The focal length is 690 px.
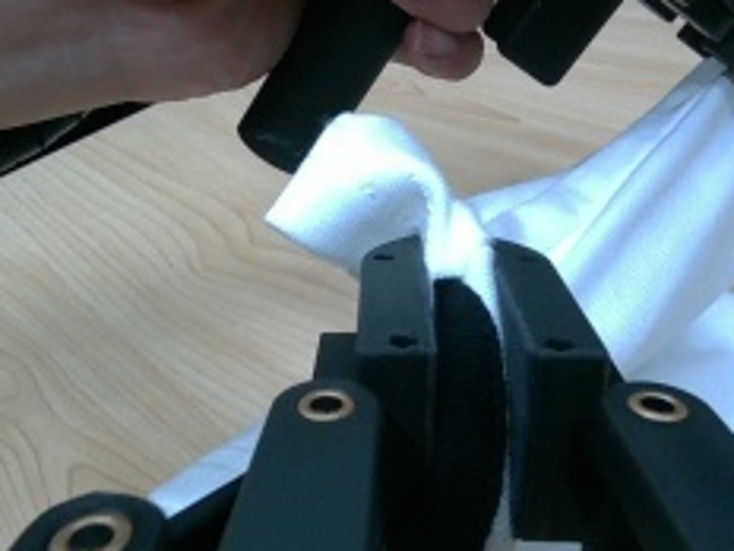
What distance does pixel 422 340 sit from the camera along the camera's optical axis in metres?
0.077

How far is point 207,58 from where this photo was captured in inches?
5.70

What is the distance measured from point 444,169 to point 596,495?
291 mm

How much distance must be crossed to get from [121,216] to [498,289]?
315mm

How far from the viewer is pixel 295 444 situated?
2.51 inches

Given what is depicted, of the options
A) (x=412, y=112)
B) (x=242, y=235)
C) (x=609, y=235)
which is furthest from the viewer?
(x=412, y=112)

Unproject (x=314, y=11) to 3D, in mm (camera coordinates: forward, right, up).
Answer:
(162, -12, 63)

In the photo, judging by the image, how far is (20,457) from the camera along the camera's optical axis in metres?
0.250

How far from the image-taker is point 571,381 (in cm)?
7.4

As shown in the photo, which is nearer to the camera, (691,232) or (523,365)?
(523,365)

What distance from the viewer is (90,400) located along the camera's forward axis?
10.48 inches

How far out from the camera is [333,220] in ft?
0.385

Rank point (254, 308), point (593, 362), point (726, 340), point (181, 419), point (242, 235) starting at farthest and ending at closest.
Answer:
1. point (242, 235)
2. point (254, 308)
3. point (181, 419)
4. point (726, 340)
5. point (593, 362)

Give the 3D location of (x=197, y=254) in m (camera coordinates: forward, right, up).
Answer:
(0.330, -0.080, 0.010)

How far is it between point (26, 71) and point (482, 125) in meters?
0.281

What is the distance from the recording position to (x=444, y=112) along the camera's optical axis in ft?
1.316

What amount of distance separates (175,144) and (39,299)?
0.142 metres

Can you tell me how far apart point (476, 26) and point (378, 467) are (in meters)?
0.130

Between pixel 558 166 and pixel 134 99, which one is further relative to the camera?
pixel 558 166

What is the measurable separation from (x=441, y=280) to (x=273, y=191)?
271mm

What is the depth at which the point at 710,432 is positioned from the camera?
0.216 feet

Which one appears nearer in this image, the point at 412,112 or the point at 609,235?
the point at 609,235

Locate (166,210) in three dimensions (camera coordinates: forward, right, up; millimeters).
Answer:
(368, -107, 35)
